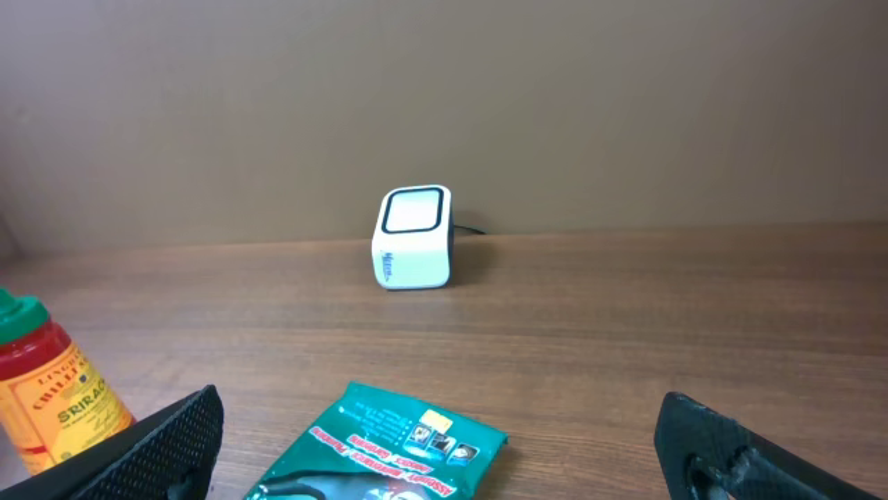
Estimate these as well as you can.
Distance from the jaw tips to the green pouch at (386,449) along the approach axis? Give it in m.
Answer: 0.146 m
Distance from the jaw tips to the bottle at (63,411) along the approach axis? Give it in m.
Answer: 0.131 m
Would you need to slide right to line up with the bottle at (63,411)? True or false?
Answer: false
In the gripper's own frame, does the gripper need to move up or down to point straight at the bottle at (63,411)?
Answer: down
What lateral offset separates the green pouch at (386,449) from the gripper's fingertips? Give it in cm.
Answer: left 3.7 cm
